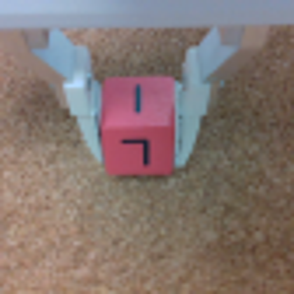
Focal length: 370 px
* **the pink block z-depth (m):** 0.17
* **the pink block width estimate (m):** 0.03
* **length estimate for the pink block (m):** 0.05
